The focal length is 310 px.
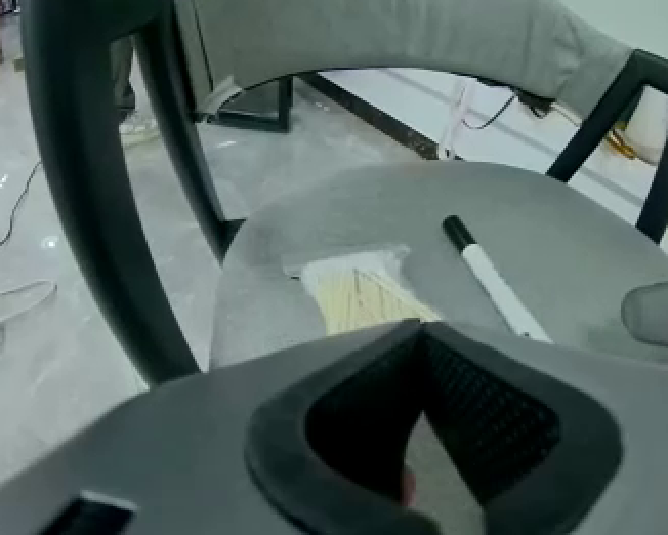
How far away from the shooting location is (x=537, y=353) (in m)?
0.079

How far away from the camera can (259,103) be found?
1.140 metres

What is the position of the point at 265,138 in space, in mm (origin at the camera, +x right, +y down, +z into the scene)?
(-290, -490, 1172)

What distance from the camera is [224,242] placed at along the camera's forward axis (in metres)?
0.300

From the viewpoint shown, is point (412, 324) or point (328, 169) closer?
point (412, 324)

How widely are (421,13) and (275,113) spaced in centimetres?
98.5

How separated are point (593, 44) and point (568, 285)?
0.307 m

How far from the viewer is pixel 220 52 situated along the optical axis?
192 mm

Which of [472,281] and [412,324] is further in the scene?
[472,281]

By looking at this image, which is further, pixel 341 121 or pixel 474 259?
pixel 341 121

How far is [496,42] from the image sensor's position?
28.5 centimetres

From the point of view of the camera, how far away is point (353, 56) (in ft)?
0.988

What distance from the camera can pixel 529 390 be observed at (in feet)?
0.210

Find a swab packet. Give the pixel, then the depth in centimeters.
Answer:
(363,302), 17.7 centimeters

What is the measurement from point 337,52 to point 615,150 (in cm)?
69.4

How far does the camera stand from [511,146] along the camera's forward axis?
768 millimetres

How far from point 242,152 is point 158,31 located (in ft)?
3.406

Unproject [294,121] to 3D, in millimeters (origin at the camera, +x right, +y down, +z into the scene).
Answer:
(-200, -621, 1278)
